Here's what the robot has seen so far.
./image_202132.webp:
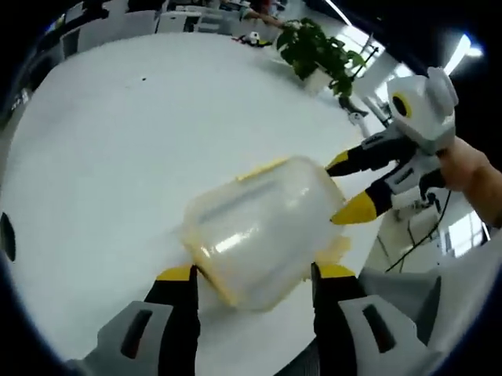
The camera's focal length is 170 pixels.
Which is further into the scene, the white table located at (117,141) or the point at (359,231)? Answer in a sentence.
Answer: Out of the white table located at (117,141) and the point at (359,231), the one further from the camera is the point at (359,231).
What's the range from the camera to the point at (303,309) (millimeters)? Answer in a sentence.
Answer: Seen from the camera, the point at (303,309) lies at a depth of 180 mm.
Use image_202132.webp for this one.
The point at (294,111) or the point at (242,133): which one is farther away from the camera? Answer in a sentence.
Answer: Ranking the point at (294,111) and the point at (242,133) by depth, the farther comes out as the point at (294,111).
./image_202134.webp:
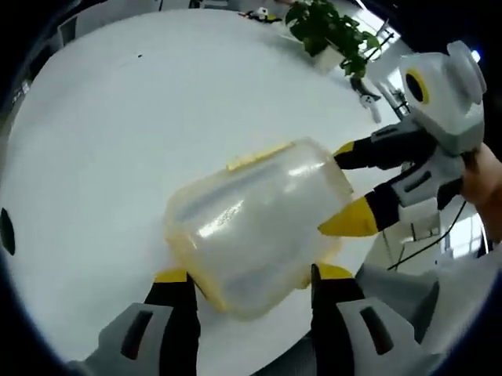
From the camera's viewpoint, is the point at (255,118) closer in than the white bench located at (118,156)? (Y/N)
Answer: N
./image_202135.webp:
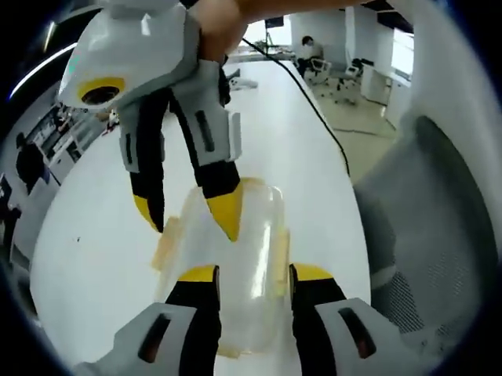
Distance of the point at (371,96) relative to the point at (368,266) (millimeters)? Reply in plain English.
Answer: Straight-line distance, the point at (368,266) to the point at (371,96): 3630 mm.
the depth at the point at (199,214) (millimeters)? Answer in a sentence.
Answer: The point at (199,214) sits 247 mm from the camera.
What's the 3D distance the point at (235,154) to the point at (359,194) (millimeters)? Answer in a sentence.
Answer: The point at (235,154) and the point at (359,194) sit about 248 mm from each other.
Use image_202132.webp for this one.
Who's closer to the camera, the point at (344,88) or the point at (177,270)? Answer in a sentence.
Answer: Of the point at (344,88) and the point at (177,270), the camera is closer to the point at (177,270).
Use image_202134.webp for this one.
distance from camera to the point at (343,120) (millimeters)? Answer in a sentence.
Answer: From the lens, the point at (343,120) is about 379 mm away.
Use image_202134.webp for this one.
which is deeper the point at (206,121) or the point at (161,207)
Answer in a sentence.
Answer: Checking the point at (206,121) against the point at (161,207), the farther from the camera turns out to be the point at (206,121).
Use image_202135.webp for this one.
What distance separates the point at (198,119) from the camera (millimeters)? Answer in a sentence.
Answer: Measured from the camera, the point at (198,119) is 89 mm away.
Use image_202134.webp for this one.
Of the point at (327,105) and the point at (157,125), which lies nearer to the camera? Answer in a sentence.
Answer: In the comparison between the point at (327,105) and the point at (157,125), the closer to the camera is the point at (157,125).
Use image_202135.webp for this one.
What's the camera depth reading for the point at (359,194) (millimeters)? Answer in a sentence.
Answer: By my estimate, the point at (359,194) is 251 mm from the camera.
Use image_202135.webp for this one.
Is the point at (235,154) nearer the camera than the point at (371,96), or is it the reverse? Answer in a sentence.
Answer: Depth-wise, of the point at (235,154) and the point at (371,96), the nearer is the point at (235,154).
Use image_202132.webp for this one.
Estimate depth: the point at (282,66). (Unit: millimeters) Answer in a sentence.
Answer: The estimated depth of the point at (282,66) from the camera is 622 mm.
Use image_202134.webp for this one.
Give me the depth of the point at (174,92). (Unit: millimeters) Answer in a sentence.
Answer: The point at (174,92) lies at roughly 208 mm from the camera.
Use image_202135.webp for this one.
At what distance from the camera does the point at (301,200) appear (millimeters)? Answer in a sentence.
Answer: The distance between the lens and the point at (301,200) is 253 mm.
